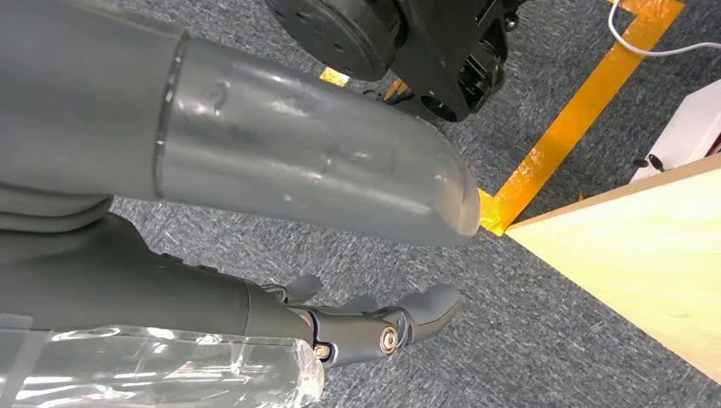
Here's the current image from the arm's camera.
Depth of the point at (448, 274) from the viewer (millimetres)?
Its depth is about 768 millimetres.

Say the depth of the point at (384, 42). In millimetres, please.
I'd say 269 millimetres.

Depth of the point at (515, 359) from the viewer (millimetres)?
I'd estimate 725 millimetres.

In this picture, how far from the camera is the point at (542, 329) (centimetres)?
72.3 centimetres, roughly.

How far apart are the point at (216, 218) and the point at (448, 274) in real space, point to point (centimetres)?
The distance is about 56.0 centimetres.

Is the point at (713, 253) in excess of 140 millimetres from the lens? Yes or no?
yes

